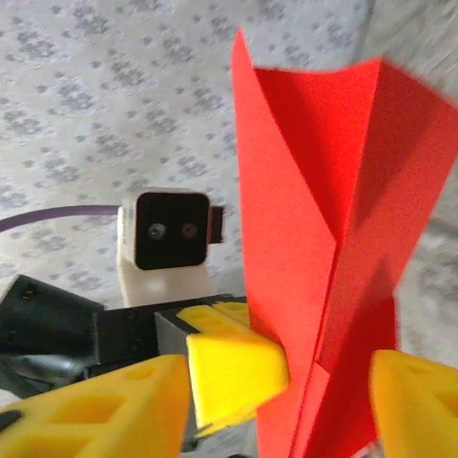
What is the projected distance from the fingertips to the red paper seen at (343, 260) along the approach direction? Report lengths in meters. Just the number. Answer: 0.030
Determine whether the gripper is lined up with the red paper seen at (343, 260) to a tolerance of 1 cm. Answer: no
